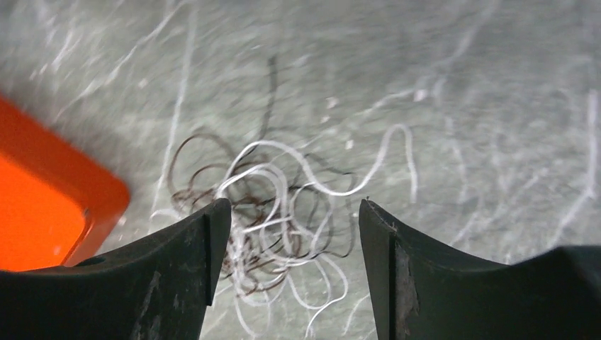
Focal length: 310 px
Input: What is the distance between the camera and the spot at (x=536, y=77), in metres? Round it. Reply in plain English.
Output: I'd estimate 0.27 metres.
Input: Can you tell me whether the spot at (x=341, y=278) or the spot at (x=412, y=61) is closer to the camera? Reply in plain English.
Output: The nearer one is the spot at (x=412, y=61).
Input: Compute the norm of the vector from the spot at (x=412, y=61) to the spot at (x=133, y=154). Give it in metres. Round it. Reply in plain English.
Output: Around 0.26 metres, point to point.
Input: So how far away from us is the spot at (x=18, y=196) in this picture, in metres? Round it. Reply in plain English.
Output: 0.28 metres.
Input: What distance separates the spot at (x=429, y=126) from the camera, in metres? Round it. Reply in plain English.
Output: I'd estimate 0.28 metres.
Input: Range to the spot at (x=237, y=219), in metres? Round it. Reply in plain English.
Output: Close to 0.29 metres.
Input: How far from the camera would you say the spot at (x=133, y=154) is, in metres? Round it. Reply in plain English.
Output: It's about 0.28 metres away.
Input: If you stretched a string from the spot at (x=341, y=278) straight to the spot at (x=429, y=126), how long would it be, in metres? Round it. Reply in plain English.
Output: Around 0.17 metres, point to point.
